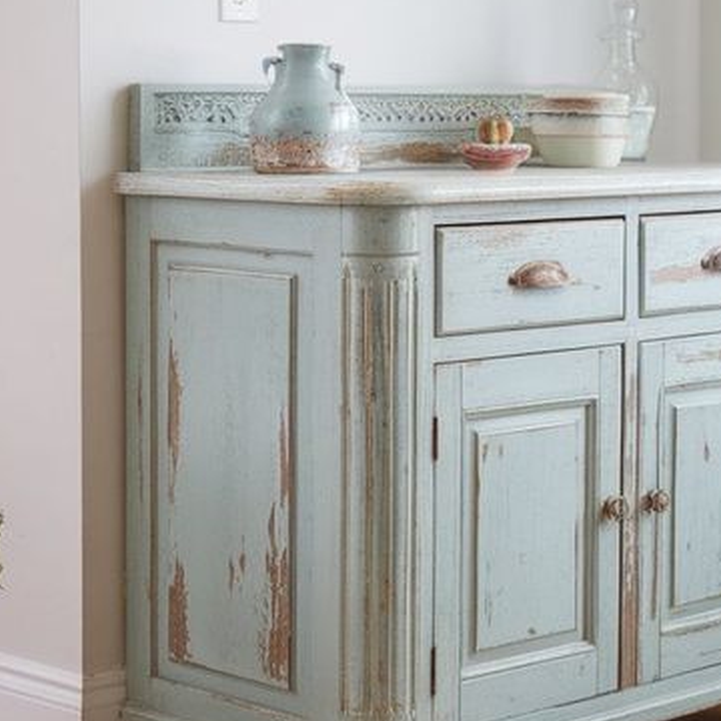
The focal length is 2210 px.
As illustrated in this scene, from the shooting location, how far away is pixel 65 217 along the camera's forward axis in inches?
126

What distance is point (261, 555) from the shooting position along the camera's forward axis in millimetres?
3040

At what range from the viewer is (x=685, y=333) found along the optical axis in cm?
328

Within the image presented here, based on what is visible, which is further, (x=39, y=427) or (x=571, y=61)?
(x=571, y=61)

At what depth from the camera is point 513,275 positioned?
301 centimetres

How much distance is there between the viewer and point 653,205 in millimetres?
3210

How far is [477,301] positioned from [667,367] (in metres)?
0.42

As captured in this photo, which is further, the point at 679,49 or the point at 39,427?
the point at 679,49

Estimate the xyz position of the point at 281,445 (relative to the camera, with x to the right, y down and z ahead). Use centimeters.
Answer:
(-11, 12, 300)

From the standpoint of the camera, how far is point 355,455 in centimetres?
290

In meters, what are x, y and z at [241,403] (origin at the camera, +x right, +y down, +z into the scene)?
(-0.16, 0.06, 3.06)

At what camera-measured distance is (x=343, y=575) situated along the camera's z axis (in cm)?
292

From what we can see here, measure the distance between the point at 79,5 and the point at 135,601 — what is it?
0.86m

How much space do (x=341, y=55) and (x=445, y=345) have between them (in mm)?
712

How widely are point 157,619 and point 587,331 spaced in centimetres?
75

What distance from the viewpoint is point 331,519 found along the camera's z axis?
9.62ft

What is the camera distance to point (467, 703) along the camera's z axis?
3.01 m

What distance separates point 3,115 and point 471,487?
2.99ft

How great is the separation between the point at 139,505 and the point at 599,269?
0.75m

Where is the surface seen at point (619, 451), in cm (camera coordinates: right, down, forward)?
(38, 13, 320)
